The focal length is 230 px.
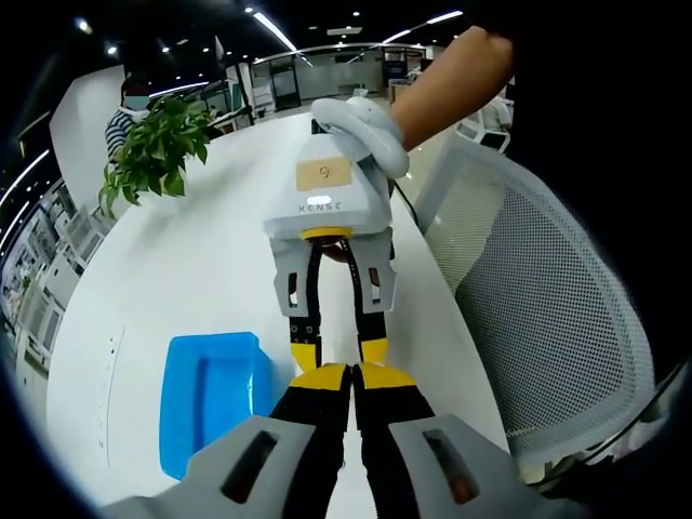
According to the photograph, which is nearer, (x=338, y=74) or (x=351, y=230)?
(x=351, y=230)

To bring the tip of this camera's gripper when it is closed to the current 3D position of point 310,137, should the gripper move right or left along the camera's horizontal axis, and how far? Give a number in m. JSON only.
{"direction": "left", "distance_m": 0.024}

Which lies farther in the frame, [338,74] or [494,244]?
[338,74]

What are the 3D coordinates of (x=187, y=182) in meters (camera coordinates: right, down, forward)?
(-0.672, -0.324, 0.724)

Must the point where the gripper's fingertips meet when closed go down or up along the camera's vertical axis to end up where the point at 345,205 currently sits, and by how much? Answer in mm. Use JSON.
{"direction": "up", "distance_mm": 82}

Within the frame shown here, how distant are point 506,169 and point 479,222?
0.287 ft

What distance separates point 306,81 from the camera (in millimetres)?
4354

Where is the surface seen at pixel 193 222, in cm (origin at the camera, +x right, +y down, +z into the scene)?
(-39.9, -9.8, 47.2)

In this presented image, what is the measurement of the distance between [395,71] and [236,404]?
6.253m

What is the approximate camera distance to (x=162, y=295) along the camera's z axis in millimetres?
311

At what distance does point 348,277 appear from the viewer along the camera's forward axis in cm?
30.9

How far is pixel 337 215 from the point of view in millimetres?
99

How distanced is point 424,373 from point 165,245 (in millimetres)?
586

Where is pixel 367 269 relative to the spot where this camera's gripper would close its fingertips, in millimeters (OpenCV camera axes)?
(8, -52, 51)

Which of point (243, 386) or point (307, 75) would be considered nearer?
point (243, 386)

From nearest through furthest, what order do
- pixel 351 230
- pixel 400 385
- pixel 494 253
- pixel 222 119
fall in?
pixel 400 385
pixel 351 230
pixel 494 253
pixel 222 119

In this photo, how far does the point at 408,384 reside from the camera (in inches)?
3.16

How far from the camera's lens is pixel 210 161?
86.9cm

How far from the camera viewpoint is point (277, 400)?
0.655ft

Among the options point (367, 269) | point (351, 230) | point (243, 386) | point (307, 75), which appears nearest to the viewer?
point (351, 230)

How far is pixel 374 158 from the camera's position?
105 millimetres

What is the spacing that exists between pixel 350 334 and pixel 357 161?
197 millimetres

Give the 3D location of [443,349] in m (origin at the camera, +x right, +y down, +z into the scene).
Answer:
(0.102, 0.098, 0.224)

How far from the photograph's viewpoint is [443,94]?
0.551ft

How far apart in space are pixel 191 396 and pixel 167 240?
0.425m

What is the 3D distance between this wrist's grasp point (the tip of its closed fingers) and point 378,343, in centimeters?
5.7

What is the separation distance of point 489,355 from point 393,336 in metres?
0.131
